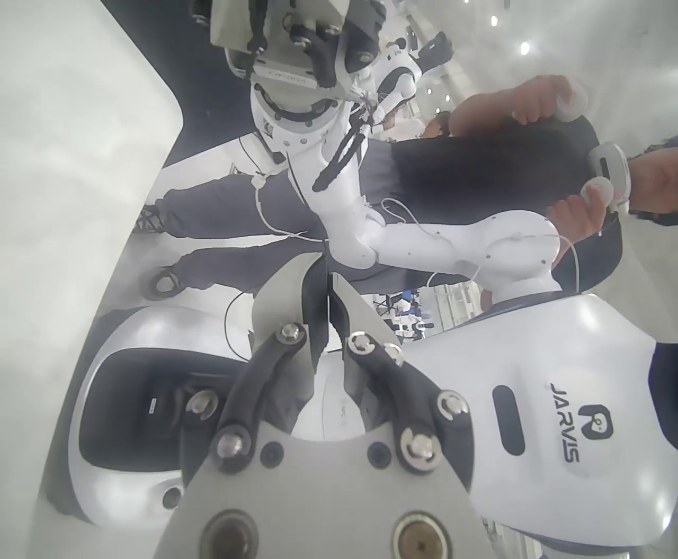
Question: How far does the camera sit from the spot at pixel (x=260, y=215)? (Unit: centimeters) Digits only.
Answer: 81.6

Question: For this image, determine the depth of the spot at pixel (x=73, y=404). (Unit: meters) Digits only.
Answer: 0.520

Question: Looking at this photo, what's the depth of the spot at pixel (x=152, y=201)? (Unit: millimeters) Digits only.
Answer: 1068

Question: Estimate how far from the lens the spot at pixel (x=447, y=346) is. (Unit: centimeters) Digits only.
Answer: 35.8

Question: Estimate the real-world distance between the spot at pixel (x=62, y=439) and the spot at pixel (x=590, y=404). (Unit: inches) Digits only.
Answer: 35.7

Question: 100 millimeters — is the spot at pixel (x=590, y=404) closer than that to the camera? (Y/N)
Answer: N

